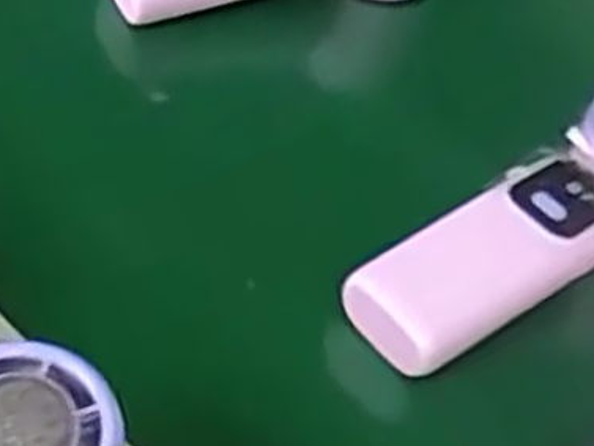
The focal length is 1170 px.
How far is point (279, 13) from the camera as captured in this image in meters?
0.568

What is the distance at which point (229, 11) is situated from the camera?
1.794ft

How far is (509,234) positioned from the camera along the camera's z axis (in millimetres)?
435

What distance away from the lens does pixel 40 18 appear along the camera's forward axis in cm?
70.3

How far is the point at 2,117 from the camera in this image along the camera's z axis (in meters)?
0.788

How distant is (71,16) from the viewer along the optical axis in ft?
2.321

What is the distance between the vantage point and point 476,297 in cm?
41.9

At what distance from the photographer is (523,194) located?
0.440 metres
